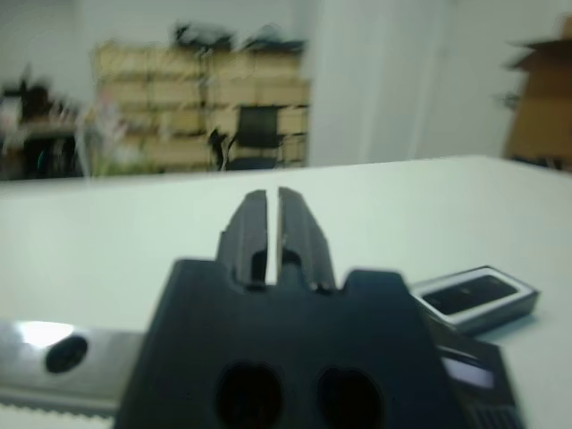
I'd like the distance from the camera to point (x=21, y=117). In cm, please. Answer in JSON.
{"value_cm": 274.3}
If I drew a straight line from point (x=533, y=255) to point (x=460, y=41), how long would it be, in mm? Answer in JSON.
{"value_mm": 3115}
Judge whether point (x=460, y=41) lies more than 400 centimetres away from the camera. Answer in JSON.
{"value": false}
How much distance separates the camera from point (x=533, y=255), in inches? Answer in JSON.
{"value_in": 12.0}
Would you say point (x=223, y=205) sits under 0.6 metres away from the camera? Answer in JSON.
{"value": true}
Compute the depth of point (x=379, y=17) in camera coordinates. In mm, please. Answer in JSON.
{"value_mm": 2586}
